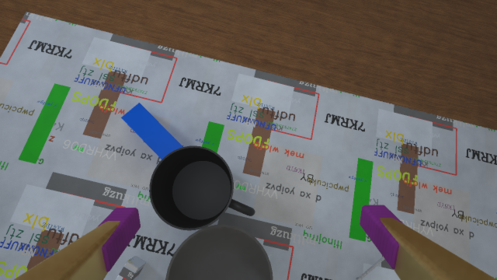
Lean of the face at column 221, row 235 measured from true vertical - 44°
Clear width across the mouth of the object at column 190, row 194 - 0.083 metres
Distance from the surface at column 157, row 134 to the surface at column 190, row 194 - 0.096 metres
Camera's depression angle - 76°
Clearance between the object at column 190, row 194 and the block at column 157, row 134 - 0.010 metres
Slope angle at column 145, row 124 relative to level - 0°
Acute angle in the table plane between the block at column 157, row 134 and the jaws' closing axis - 45°
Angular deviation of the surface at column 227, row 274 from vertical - 90°
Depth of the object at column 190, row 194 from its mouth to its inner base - 0.096 metres
